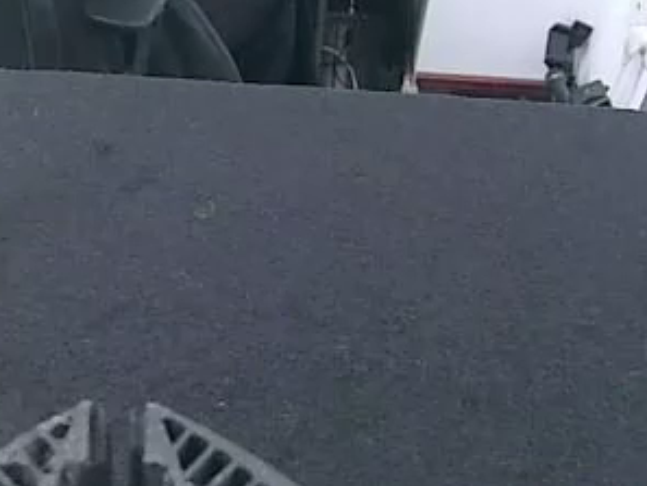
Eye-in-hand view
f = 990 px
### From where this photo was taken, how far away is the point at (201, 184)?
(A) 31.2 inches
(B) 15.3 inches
B

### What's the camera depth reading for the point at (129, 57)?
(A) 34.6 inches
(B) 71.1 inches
A

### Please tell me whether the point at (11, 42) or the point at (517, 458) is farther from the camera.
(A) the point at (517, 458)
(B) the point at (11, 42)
B

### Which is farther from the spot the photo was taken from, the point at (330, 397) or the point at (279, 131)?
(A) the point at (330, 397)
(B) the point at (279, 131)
B

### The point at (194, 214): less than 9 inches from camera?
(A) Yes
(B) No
B

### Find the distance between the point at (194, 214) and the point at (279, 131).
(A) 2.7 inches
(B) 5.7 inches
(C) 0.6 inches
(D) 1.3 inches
A

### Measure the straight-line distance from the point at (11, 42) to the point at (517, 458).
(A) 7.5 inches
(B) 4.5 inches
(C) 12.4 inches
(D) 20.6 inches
D

